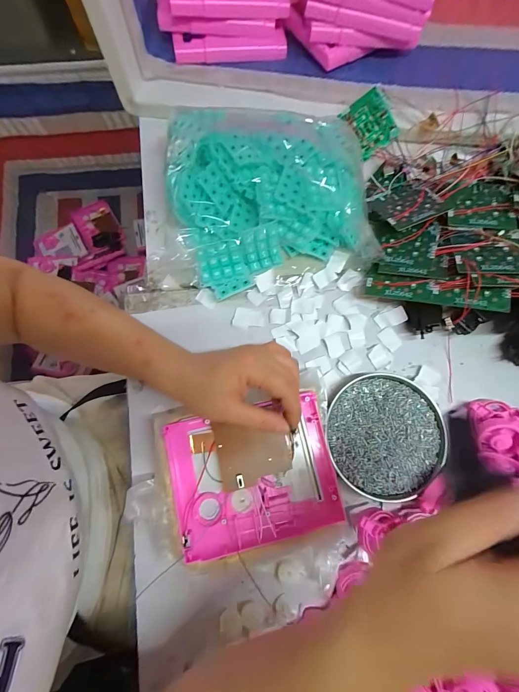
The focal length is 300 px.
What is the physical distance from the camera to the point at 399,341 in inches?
15.09

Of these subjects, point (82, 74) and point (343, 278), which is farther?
point (82, 74)

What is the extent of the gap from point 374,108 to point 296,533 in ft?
1.780

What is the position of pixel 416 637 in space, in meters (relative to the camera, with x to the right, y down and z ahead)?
(0.078, 0.146, 0.148)

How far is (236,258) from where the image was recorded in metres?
0.361

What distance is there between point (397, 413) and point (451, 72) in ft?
1.771

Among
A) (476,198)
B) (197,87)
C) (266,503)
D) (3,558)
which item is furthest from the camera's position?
(197,87)

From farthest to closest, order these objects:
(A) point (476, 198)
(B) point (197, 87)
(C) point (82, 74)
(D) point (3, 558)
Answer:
(C) point (82, 74), (B) point (197, 87), (A) point (476, 198), (D) point (3, 558)

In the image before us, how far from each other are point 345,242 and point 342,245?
0.012 m

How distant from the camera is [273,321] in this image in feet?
1.245

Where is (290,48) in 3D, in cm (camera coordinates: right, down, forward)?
(4.7, -44.5, 44.5)

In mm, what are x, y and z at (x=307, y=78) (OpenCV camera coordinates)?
(70, -391, 435)

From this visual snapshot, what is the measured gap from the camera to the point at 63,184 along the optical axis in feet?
3.546

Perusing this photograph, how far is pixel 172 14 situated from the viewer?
1.304 ft

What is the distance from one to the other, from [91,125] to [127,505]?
3.533 feet

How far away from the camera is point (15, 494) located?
0.202 metres

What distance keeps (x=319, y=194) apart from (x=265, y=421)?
0.267 metres

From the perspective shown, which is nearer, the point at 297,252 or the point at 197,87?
the point at 297,252

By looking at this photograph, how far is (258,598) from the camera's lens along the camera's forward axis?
0.314m

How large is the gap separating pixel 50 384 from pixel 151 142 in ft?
1.208

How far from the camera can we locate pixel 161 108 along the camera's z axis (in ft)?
1.373

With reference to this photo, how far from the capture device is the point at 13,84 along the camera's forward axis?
2.523ft
